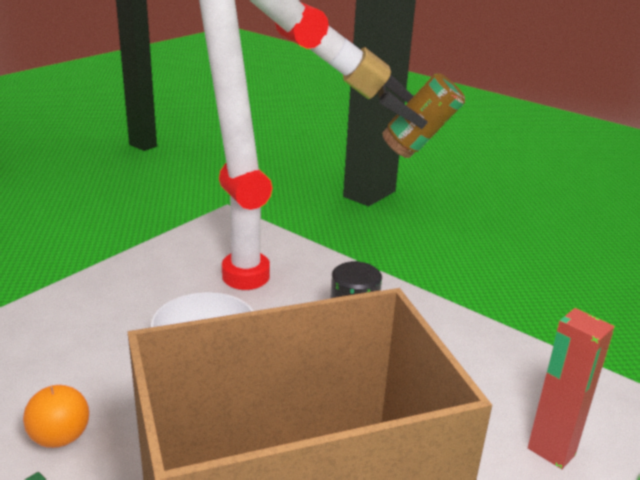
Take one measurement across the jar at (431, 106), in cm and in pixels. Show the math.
Real size ≈ 14.9 cm
Endpoints: (392, 148), (453, 84)
Size in the image = √((453 - 392)² + (148 - 84)²) = 88 px
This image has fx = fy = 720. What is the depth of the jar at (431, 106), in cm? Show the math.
Distance = focal length × real size / size in the image = 720 × 14.9 / 88 = 121.9 cm
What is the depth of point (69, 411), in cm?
84.3
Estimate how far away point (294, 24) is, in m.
1.11
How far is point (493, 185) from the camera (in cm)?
383.0
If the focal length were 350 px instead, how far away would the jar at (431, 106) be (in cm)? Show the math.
Distance = focal length × real size / size in the image = 350 × 14.9 / 88 = 59.3 cm
